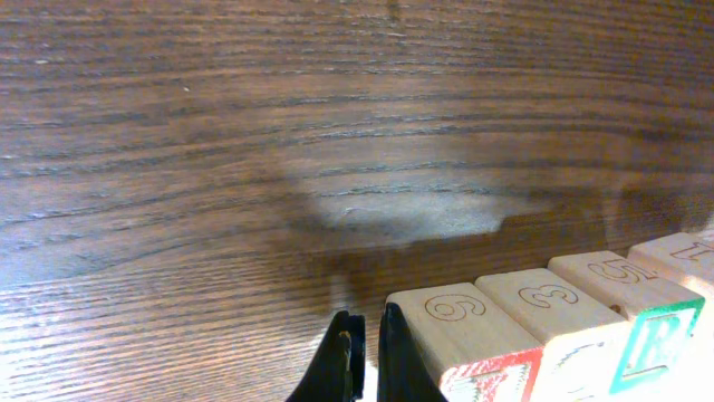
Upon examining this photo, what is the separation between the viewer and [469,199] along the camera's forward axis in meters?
0.104

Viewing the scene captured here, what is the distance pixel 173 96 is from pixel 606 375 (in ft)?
0.431

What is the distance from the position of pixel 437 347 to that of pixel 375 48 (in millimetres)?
70

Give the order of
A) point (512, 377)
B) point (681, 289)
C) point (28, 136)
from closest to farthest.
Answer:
point (28, 136) → point (512, 377) → point (681, 289)

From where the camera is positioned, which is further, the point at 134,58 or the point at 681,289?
the point at 681,289

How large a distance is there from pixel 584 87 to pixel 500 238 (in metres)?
0.050

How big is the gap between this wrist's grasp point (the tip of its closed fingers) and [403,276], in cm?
2.1

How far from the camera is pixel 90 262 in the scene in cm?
7.6

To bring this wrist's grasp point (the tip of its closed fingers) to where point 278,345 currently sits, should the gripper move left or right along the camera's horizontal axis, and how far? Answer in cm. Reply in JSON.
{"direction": "left", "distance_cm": 2.1}

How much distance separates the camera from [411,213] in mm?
99

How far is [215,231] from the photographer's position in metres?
0.083

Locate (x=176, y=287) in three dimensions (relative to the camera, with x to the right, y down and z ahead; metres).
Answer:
(-0.042, 0.020, 0.084)

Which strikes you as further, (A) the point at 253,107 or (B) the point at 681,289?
(B) the point at 681,289

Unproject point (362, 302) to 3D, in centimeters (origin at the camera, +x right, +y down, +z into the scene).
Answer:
(0.1, 2.8, 10.3)

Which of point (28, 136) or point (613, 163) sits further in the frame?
point (613, 163)

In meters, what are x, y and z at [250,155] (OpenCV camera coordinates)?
(-0.024, -0.010, 0.080)

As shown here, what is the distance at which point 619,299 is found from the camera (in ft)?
0.334

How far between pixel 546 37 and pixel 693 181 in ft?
0.315

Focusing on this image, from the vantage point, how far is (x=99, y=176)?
71 millimetres

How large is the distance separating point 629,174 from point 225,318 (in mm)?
137

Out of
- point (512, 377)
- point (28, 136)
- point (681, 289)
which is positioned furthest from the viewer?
point (681, 289)

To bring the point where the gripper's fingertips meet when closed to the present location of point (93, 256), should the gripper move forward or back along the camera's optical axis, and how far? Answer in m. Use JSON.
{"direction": "back", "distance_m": 0.020}

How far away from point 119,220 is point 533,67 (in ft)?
0.352

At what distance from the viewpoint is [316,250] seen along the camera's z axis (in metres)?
0.093

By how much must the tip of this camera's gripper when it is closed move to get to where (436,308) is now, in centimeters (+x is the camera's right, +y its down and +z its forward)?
(2.2, -0.5, 0.3)

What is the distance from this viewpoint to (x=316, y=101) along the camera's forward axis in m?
0.081

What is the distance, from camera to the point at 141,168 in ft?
0.241
